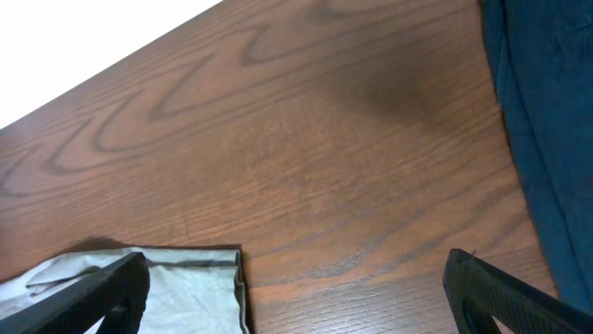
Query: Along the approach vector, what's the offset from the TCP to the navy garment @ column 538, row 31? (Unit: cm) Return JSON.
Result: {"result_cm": 18.5}
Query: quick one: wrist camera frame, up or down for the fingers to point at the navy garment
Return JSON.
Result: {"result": "up"}
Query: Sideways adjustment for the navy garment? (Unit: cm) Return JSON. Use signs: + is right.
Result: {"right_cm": 19.1}
